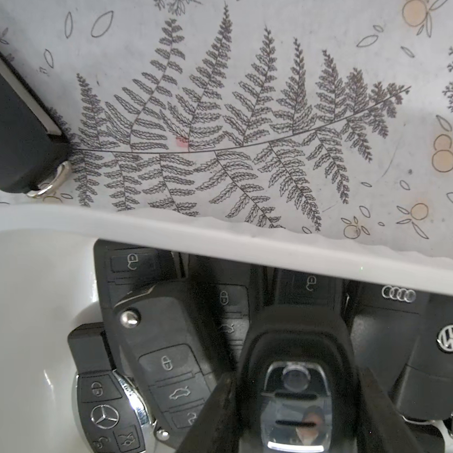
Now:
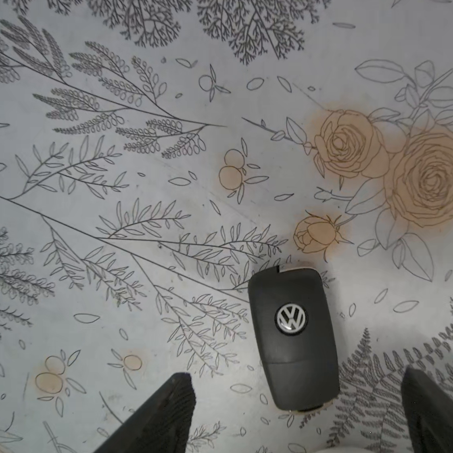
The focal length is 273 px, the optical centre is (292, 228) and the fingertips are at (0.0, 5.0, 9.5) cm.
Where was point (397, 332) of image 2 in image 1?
[113, 63]
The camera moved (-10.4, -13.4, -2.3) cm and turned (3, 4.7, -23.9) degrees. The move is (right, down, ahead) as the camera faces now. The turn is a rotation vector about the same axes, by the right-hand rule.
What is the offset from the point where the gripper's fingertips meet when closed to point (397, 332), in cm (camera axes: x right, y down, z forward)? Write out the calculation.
Same point in image 1: (113, 63)
Lens distortion: small
Without the rotation = (113, 63) rotated by (-3, -4.7, 23.9) degrees = (170, 12)
Parallax in y = 12 - 332 = -320 px
Pixels from centre = 12 - 228 = -216 px
Depth = (focal length * move down - pixels from centre * move ahead) / parallax = (273 * (-13.4) - (-216) * (-2.3)) / (-320) = (-3658.2 - 496.8) / (-320) = -4155 / (-320) = 13.0 cm
Right of the camera ≈ 5.0 cm
Down from the camera ≈ 4.7 cm
Offset = (right, down, depth) - fingertips = (5.0, 4.7, 13.0) - (0.0, 5.0, 9.5) = (5.0, -0.3, 3.5) cm
Between the fingers? no
